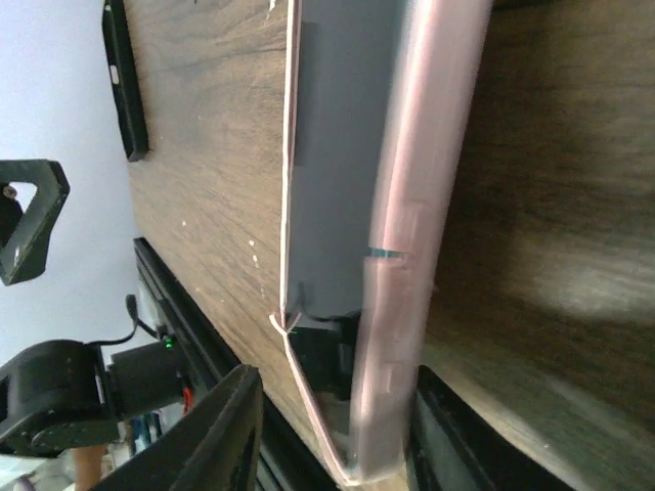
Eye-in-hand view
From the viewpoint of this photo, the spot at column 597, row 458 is 0.08 meters away.
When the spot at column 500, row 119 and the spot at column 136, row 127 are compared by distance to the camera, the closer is the spot at column 500, row 119.
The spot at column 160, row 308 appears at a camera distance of 0.43 meters.
